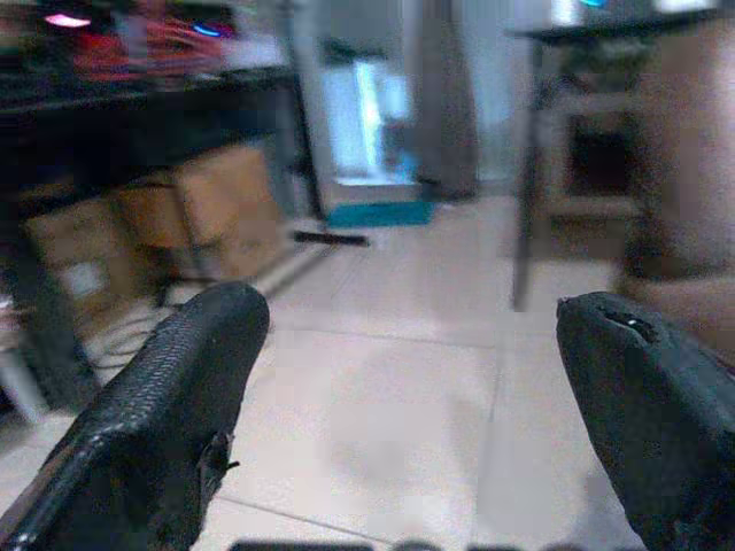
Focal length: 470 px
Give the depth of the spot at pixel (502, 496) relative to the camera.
Roughly 32.0 in from the viewpoint.
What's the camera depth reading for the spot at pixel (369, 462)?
Its depth is about 35.6 in.
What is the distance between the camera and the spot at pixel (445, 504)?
It's roughly 32.0 in from the lens.
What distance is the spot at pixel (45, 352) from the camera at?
Somewhere near 41.7 in.
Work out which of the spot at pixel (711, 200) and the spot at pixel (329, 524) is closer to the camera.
The spot at pixel (711, 200) is closest.
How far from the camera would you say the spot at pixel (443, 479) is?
Somewhere near 33.6 in.
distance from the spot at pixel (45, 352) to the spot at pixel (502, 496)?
approx 40.2 in
